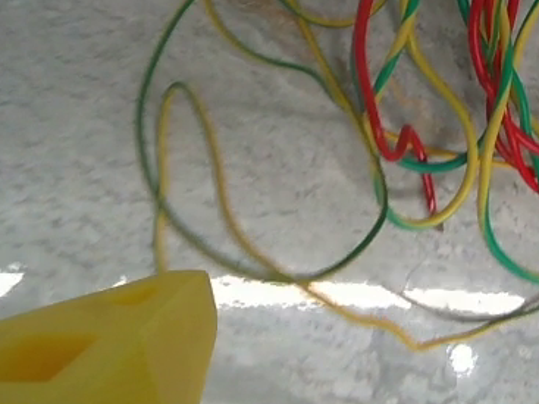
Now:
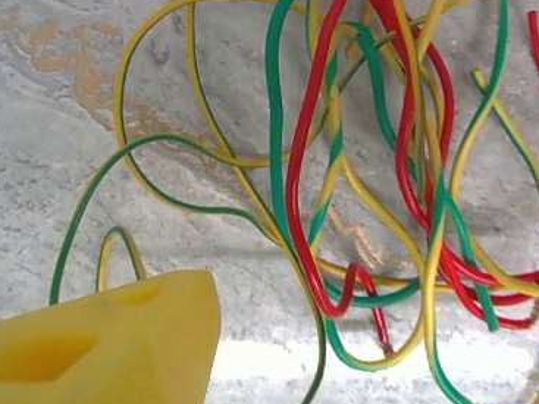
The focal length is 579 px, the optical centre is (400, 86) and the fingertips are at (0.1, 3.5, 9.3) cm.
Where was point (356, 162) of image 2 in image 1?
[416, 33]
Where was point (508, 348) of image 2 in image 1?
out of view
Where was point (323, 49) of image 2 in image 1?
out of view
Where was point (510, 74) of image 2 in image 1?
out of view
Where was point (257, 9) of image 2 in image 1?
out of view
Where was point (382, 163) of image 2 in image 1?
[440, 38]
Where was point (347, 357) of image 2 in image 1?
[399, 219]
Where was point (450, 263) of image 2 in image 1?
[511, 133]
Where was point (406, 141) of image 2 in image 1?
[478, 11]
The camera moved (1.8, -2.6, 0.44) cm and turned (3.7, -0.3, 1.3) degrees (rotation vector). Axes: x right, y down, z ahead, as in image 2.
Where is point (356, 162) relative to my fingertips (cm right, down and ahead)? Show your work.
In image 1: (416, 33)
Lens distortion: small
Without the rotation = (416, 33) rotated by (-3.7, 0.3, -1.3) degrees = (418, 70)
Disparity in y = 70 - 162 = -92 px
Pixels from centre = 70 - 86 = -16 px
Depth = (focal length × move down - pixels from centre × move ahead) / disparity = (579 × (-2.6) - (-16) × 0.44) / (-92) = (-1505.4 - (-7.04)) / (-92) = -1498.36 / (-92) = 16.3 cm
Right of the camera = (x - centre x) × depth / focal length = (356 - 400) × 16.3 / 579 = -1.2 cm
Down from the camera = (y - centre y) × depth / focal length = (162 - 86) × 16.3 / 579 = 2.1 cm
From the fingertips = (right, down, depth) - fingertips = (-1.2, 2.1, 16.3) - (0.1, 3.5, 9.3) = (-1.3, -1.4, 7.0) cm
Between the fingers? no
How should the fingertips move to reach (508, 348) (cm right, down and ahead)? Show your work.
In image 1: out of view, so can't triangulate
Depth by eye ≈ 18.2 cm
Right of the camera = (x - centre x) × depth / focal length = (508 - 400) × 18.2 / 579 = 3.4 cm
Down from the camera = (y - centre y) × depth / focal length = (348 - 86) × 18.2 / 579 = 8.2 cm
From the fingertips = (right, down, depth) - fingertips = (3.4, 8.2, 18.2) - (0.1, 3.5, 9.3) = (3.3, 4.7, 8.9) cm
Between the fingers? no
